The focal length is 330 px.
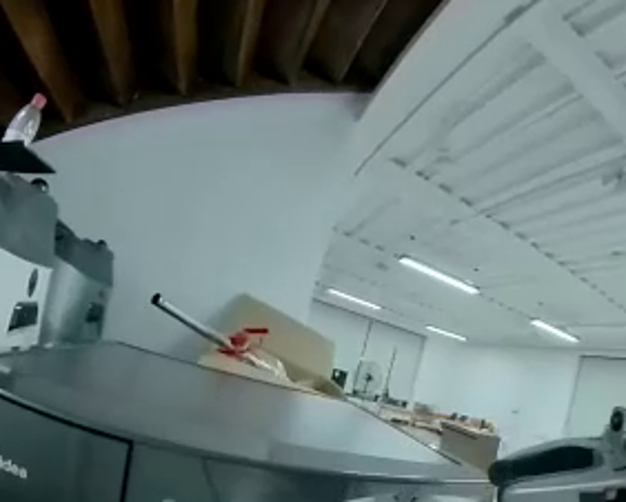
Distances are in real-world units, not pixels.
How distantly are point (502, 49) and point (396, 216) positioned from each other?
6.770ft

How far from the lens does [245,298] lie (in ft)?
5.356

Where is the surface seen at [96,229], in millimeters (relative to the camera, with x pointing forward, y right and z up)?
(1500, -981, 129)

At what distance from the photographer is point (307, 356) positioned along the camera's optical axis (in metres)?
1.571

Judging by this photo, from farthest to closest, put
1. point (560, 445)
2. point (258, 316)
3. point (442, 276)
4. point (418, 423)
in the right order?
point (418, 423), point (442, 276), point (258, 316), point (560, 445)

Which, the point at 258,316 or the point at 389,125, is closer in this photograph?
the point at 258,316

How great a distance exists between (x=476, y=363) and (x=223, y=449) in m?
5.280

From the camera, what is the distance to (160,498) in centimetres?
20.7

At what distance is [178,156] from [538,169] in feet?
7.138

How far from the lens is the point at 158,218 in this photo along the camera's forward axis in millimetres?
1590

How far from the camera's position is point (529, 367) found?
407.0 cm

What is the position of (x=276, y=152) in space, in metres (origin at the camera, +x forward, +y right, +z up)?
(1.827, -0.197, 0.517)

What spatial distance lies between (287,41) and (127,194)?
977 mm

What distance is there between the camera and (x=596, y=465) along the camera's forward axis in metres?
0.175

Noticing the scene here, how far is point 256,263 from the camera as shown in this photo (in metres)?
1.714

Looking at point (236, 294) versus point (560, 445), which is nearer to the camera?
point (560, 445)

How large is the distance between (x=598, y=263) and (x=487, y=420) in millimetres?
2958

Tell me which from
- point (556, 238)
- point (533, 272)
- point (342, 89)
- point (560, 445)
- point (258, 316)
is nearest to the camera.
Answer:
point (560, 445)

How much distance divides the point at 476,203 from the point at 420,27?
1.633 m

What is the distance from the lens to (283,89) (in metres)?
1.778

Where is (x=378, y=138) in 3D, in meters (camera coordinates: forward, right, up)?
(2.137, 0.393, 0.724)

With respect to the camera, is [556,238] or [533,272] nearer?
[556,238]

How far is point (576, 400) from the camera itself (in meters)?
3.653
